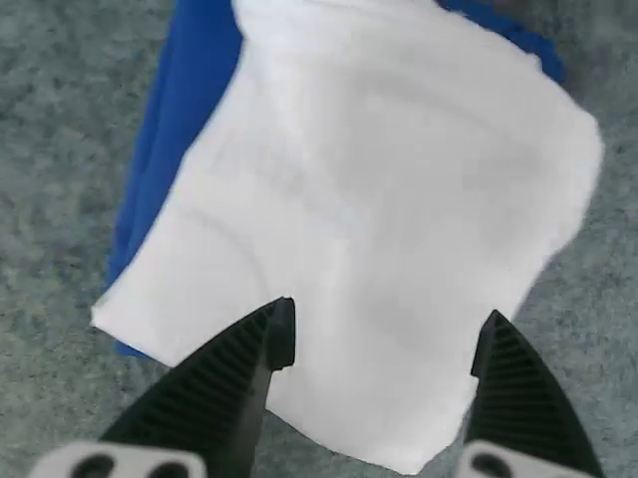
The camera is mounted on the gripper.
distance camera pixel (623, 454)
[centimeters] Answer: 24.9 cm, roughly.
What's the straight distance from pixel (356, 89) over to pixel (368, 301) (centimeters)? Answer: I get 8.0 cm.
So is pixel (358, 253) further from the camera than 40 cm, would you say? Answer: nope
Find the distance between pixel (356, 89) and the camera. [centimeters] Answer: Looks like 16.2 cm.
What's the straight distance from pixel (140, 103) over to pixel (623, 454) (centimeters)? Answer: That's roughly 30.6 cm.
